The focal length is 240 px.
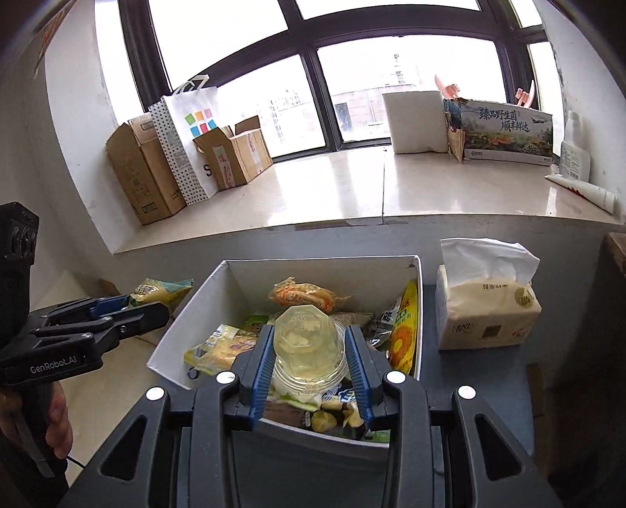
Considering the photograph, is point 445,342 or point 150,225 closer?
point 445,342

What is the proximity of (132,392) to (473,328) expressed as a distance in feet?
3.347

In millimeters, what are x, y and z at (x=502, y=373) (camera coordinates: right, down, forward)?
(248, 131, 211)

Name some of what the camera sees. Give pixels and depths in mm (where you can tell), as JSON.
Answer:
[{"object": "white open box", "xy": [391, 270], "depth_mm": 277}, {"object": "paper bag", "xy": [188, 133], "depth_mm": 620}, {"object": "printed carton", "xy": [505, 133]}, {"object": "tissue pack", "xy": [485, 313], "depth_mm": 214}, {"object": "clear jelly cup", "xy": [305, 344]}, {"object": "wide stone windowsill", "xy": [333, 192], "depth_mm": 456}]

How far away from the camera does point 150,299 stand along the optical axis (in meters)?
0.151

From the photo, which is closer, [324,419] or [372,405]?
[372,405]

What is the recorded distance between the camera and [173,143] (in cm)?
60.6

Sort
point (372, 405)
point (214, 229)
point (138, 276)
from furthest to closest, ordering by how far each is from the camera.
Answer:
point (138, 276) → point (214, 229) → point (372, 405)

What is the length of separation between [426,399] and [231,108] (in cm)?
106.9

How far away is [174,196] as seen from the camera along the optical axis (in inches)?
27.98

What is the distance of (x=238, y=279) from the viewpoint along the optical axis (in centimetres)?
38.5

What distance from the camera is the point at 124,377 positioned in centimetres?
69.2

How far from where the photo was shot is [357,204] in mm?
379

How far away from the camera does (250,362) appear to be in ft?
0.282

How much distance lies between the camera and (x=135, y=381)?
26.64 inches

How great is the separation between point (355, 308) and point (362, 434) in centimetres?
18.0

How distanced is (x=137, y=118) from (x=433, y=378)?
100.2cm

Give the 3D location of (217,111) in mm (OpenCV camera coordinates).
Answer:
(-351, -613, 730)
